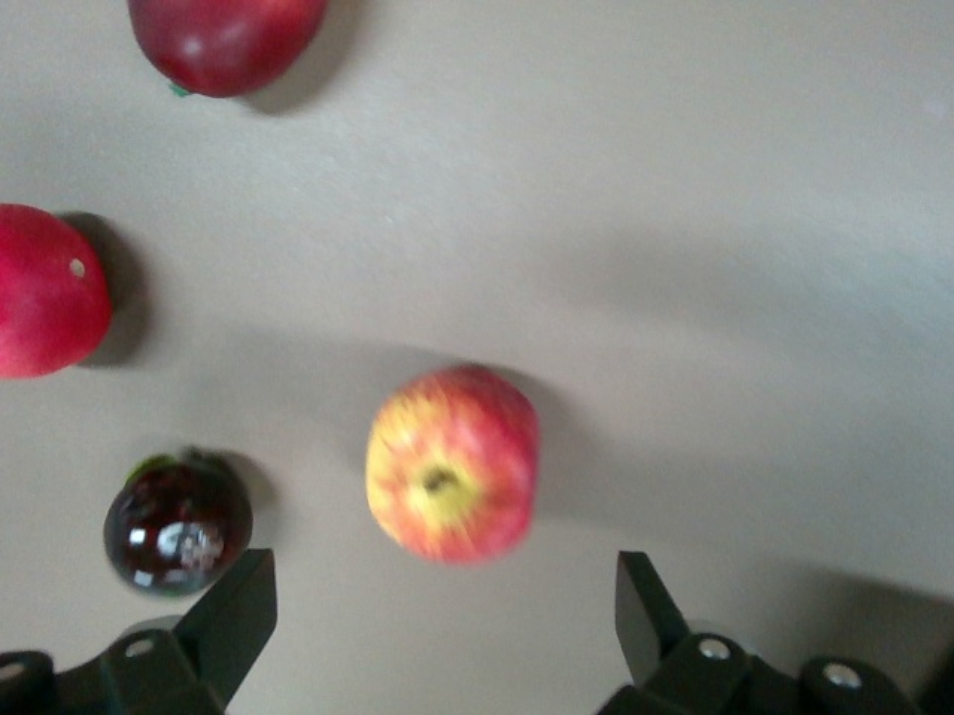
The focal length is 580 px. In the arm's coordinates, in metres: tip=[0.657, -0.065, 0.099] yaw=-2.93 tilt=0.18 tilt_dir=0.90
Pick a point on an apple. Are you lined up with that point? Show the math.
Apple: pixel (455, 438)
Where the gripper would land: (469, 516)
Error right in the picture ≈ -0.004 m
Error up in the picture ≈ 0.028 m
Picture right, in the arm's axes = (cos(yaw), sin(yaw)) = (cos(-2.93), sin(-2.93)) = (-0.978, -0.210)
Picture up, in the arm's axes = (-sin(yaw), cos(yaw)) = (0.210, -0.978)
Move = error right · picture right + error up · picture up = -0.004 · (-0.978, -0.210) + 0.028 · (0.210, -0.978) = (0.010, -0.027) m
Target = tip + move = (0.657, -0.065) + (0.010, -0.027) = (0.667, -0.092) m
Distance to move = √(0.010² + (-0.027)²) = 0.029 m
Lined up (within 0.02 m)? 0.029 ≥ 0.02, so no
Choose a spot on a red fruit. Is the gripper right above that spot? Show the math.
Red fruit: pixel (54, 297)
Where the gripper would land: (469, 516)
Error right in the picture ≈ -0.171 m
Error up in the picture ≈ 0.077 m
Picture right, in the arm's axes = (cos(yaw), sin(yaw)) = (cos(-2.93), sin(-2.93)) = (-0.978, -0.210)
Picture up, in the arm's axes = (-sin(yaw), cos(yaw)) = (0.210, -0.978)
Move = error right · picture right + error up · picture up = -0.171 · (-0.978, -0.210) + 0.077 · (0.210, -0.978) = (0.183, -0.039) m
Target = tip + move = (0.657, -0.065) + (0.183, -0.039) = (0.840, -0.104) m
Distance to move = √(0.183² + (-0.039)²) = 0.187 m
Lined up (within 0.02 m)? 0.187 ≥ 0.02, so no
